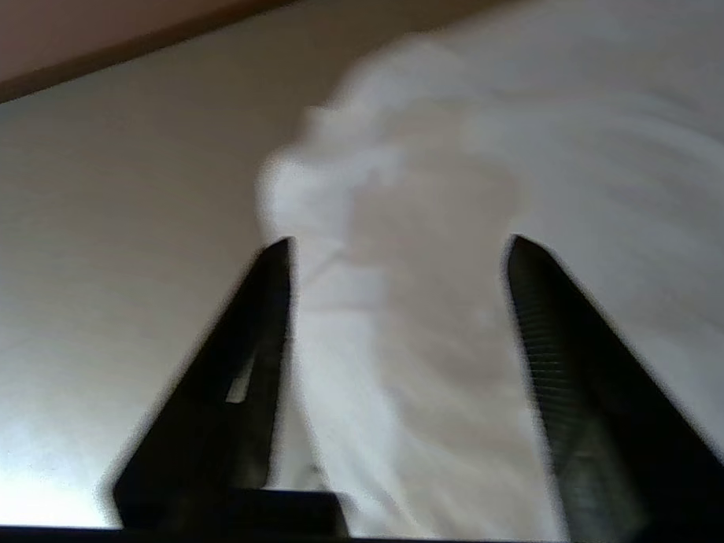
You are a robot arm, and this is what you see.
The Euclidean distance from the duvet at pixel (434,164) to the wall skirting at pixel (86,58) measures 0.94 m.
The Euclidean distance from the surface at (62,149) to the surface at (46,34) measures 0.22 m.
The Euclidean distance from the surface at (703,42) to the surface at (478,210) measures 0.24 m.
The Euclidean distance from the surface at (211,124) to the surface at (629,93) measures 0.84 m.
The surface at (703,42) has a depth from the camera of 0.42 m.
